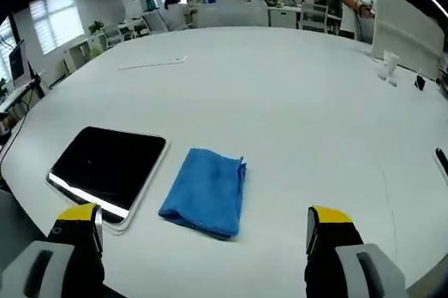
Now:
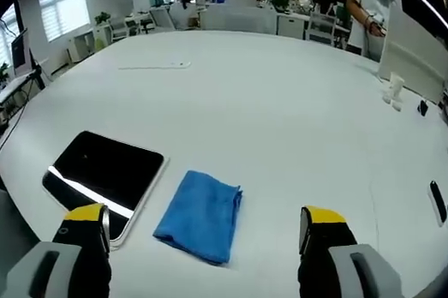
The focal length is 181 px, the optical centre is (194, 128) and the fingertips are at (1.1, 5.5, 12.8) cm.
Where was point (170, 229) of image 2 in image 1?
[175, 206]
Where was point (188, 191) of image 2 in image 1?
[191, 167]
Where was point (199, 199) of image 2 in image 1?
[202, 174]
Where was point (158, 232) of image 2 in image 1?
[164, 210]
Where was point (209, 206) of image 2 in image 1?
[213, 181]
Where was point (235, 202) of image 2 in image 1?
[239, 174]
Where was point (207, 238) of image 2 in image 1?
[214, 212]
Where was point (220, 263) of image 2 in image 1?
[229, 236]
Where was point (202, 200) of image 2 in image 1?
[205, 175]
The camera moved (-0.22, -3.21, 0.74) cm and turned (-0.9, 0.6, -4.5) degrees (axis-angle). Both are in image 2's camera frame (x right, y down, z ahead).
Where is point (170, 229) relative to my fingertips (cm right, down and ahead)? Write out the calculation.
Same point in image 1: (175, 206)
Lens distortion: too large to triangulate
Estimated depth ~ 17.1 cm
Right of the camera ~ -2.6 cm
Down from the camera ~ 11.0 cm
Offset = (right, down, depth) - fingertips = (-2.6, 11.0, 17.1) - (1.1, 5.5, 12.8) = (-3.7, 5.5, 4.3) cm
Would the fingertips close on that exact spot? no
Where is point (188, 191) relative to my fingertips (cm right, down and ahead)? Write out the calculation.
Same point in image 1: (191, 167)
Lens distortion: too large to triangulate
Estimated depth ~ 21.2 cm
Right of the camera ~ -0.8 cm
Down from the camera ~ 7.8 cm
Offset = (right, down, depth) - fingertips = (-0.8, 7.8, 21.2) - (1.1, 5.5, 12.8) = (-1.9, 2.3, 8.4) cm
Would the fingertips close on that exact spot? no
